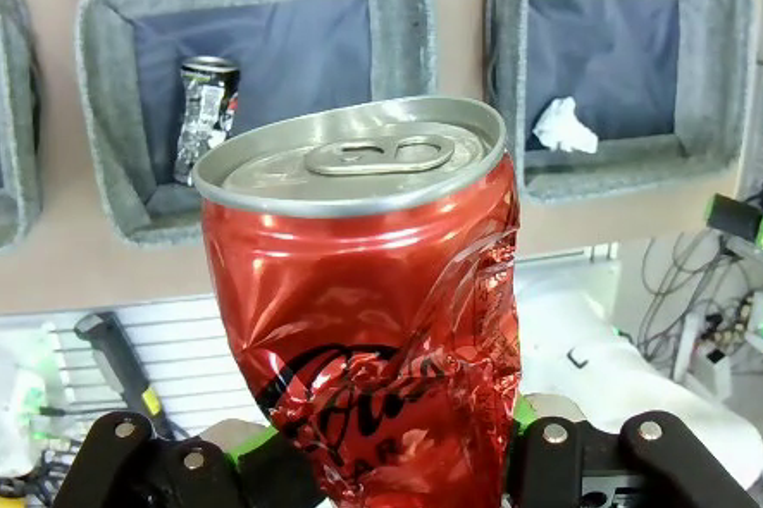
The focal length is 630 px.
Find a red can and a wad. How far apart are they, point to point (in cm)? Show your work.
Red can: at (376, 321), depth ≈ 9.2 cm
Wad: at (565, 126), depth ≈ 61.1 cm
Gap in the image plane ≈ 20.8 cm
Depth gap = 61.1 - 9.2 = 51.9 cm
Straight-line distance = √(gap in the image plane² + depth gap²) = √(20.8² + 51.9²) = 55.9 cm
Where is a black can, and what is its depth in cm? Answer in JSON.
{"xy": [204, 117], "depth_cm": 51.2}
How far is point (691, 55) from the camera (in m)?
0.648
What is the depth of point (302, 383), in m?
0.094
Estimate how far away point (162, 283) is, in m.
0.601
